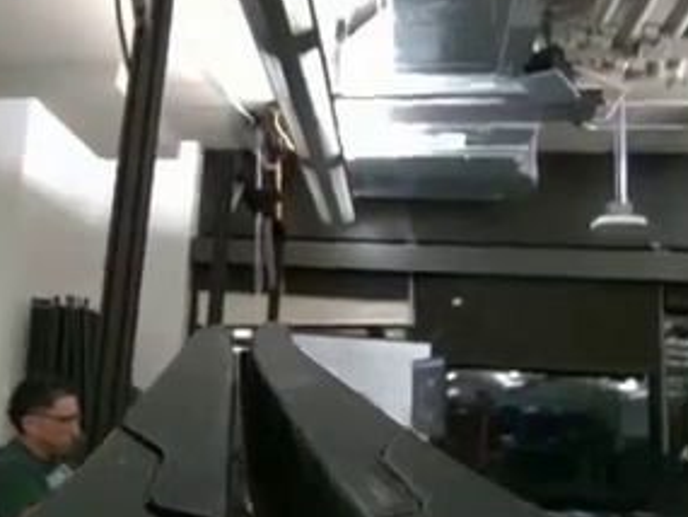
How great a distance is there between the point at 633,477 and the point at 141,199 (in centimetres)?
408.4

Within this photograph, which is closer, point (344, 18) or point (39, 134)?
point (344, 18)

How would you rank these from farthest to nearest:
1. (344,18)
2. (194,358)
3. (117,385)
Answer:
(344,18), (117,385), (194,358)

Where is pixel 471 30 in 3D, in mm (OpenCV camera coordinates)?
(478, -888, 3165)

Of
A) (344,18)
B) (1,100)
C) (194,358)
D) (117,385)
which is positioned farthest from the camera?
(1,100)

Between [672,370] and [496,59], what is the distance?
2144 millimetres

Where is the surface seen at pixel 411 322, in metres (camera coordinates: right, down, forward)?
(0.362, 0.363, 4.708)

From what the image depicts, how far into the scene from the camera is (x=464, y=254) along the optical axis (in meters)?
4.800

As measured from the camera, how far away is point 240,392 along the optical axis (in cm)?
9.2

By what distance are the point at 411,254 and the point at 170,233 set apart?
1439 mm

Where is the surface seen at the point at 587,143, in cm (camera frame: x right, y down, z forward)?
(135.3, -66.3, 482.1)

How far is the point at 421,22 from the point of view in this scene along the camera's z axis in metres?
3.121

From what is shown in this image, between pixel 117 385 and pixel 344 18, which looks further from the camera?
pixel 344 18

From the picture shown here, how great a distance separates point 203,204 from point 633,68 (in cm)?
242.6

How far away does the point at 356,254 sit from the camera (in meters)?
4.802

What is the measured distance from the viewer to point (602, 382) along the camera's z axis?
456.9 centimetres

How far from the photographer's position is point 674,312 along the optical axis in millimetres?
4664

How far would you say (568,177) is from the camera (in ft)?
15.993

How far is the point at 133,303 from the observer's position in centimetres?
84.0

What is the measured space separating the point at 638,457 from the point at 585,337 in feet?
2.165

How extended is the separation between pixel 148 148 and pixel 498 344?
13.061 ft

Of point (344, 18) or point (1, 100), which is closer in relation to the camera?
point (344, 18)

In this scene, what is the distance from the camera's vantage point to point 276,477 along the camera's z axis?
0.085 meters
